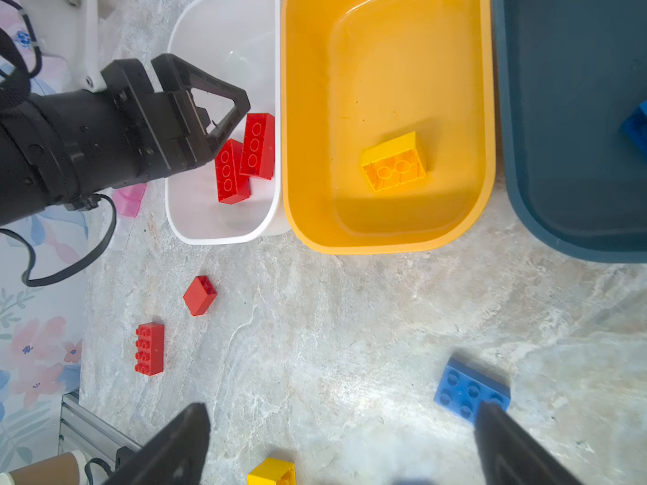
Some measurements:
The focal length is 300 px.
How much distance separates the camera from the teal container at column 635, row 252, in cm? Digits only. 14.3
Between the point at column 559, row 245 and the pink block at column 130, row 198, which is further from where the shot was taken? pink block at column 130, row 198
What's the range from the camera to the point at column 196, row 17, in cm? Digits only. 34.9
